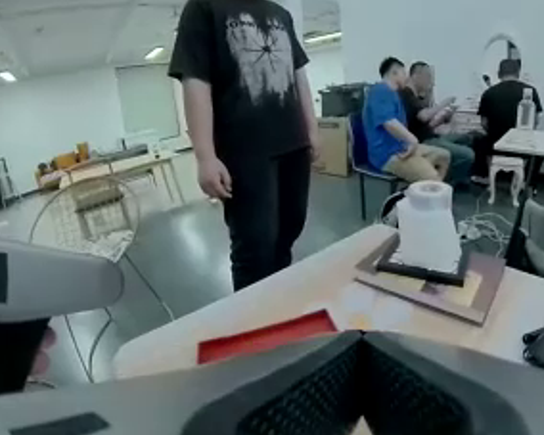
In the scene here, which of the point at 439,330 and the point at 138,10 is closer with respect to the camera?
the point at 439,330

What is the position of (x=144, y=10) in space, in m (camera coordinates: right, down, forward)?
(-1.737, -2.440, 3.148)

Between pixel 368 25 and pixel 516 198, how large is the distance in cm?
276.1

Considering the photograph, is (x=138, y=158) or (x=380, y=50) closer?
(x=380, y=50)

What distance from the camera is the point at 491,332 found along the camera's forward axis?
1.039ft

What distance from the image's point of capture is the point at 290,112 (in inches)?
37.50

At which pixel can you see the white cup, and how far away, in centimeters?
(426, 227), 40.3 centimeters

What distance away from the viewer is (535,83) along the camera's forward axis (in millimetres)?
1824

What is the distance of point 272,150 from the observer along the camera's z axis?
36.75 inches

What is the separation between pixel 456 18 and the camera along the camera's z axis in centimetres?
218.5

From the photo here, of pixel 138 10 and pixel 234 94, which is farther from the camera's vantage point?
pixel 138 10

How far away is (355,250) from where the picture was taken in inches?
23.55

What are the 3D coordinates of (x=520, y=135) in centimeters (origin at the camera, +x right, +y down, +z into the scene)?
(114.5, -37.9, 98.8)

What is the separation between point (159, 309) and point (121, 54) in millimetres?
4661

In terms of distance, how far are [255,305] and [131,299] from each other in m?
1.54

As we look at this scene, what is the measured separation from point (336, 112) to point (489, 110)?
169.3cm

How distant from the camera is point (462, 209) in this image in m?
1.88

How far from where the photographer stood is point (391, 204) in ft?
4.88
